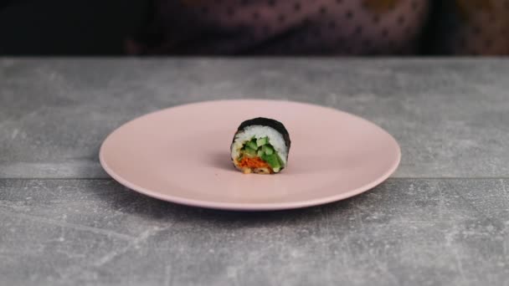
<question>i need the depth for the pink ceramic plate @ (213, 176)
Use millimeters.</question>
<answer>697 mm</answer>
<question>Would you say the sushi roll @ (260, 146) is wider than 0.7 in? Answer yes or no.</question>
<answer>yes</answer>
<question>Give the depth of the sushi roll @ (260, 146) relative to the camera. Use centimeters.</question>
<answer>70.2 cm</answer>
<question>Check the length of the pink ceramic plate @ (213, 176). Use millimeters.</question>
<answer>209 mm</answer>
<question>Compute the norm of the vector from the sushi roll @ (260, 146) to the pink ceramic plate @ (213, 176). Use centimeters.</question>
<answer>3.8 cm</answer>
